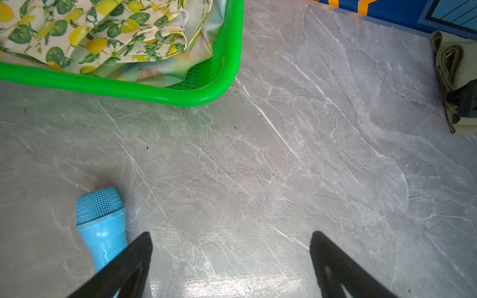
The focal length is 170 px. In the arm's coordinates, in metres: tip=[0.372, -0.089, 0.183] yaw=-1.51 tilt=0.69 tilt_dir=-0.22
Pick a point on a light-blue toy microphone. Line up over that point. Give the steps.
Light-blue toy microphone: at (100, 208)
Going straight down, the gripper lands at: (209, 203)
Gap right in the image ≈ -0.126 m
Gap up in the image ≈ 0.004 m
Image right, in the arm's axes = (cos(yaw), sin(yaw)) = (cos(-1.51), sin(-1.51)) = (0.061, -0.998)
Image up, in the arm's axes = (-sin(yaw), cos(yaw)) = (0.998, 0.061)
Move = gap right × image right + gap up × image up = -0.126 × (0.061, -0.998) + 0.004 × (0.998, 0.061) = (-0.004, 0.126) m
Goal = tip + move = (0.372, -0.089) + (-0.004, 0.126) = (0.368, 0.037) m
Distance to move = √((-0.004)² + 0.126²) = 0.126 m
Lined up before the move (within 0.02 m)? 0.126 ≥ 0.02, so no
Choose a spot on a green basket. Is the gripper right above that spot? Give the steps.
Green basket: at (209, 89)
Going straight down, the gripper lands at: (209, 203)
Gap right in the image ≈ -0.012 m
Gap up in the image ≈ 0.123 m
Image right, in the arm's axes = (cos(yaw), sin(yaw)) = (cos(-1.51), sin(-1.51)) = (0.061, -0.998)
Image up, in the arm's axes = (-sin(yaw), cos(yaw)) = (0.998, 0.061)
Move = gap right × image right + gap up × image up = -0.012 × (0.061, -0.998) + 0.123 × (0.998, 0.061) = (0.122, 0.019) m
Goal = tip + move = (0.372, -0.089) + (0.122, 0.019) = (0.494, -0.070) m
Distance to move = √(0.122² + 0.019²) = 0.123 m
Lined up (within 0.02 m)? 0.123 ≥ 0.02, so no
